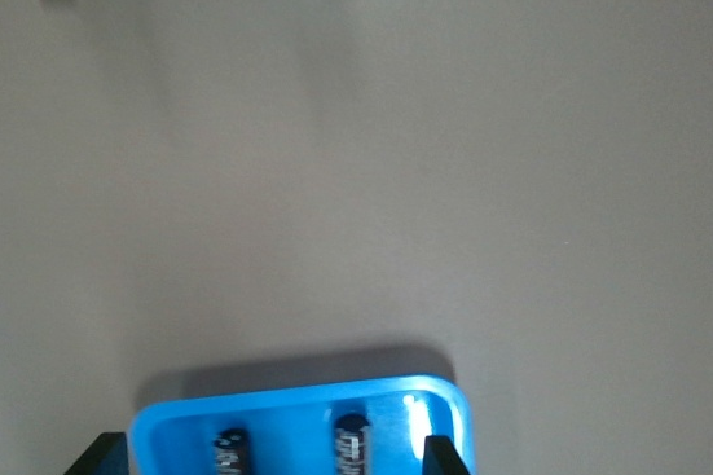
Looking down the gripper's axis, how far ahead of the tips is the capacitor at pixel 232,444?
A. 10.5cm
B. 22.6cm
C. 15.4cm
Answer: B.
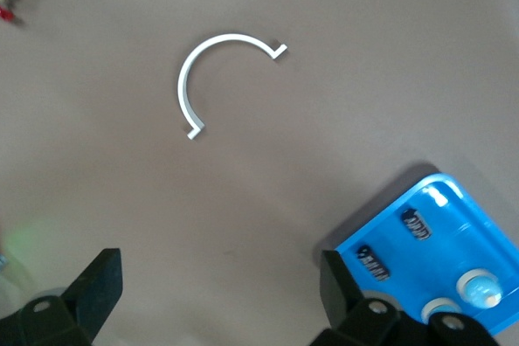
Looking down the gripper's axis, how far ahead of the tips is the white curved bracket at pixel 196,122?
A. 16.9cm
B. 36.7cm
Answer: B.
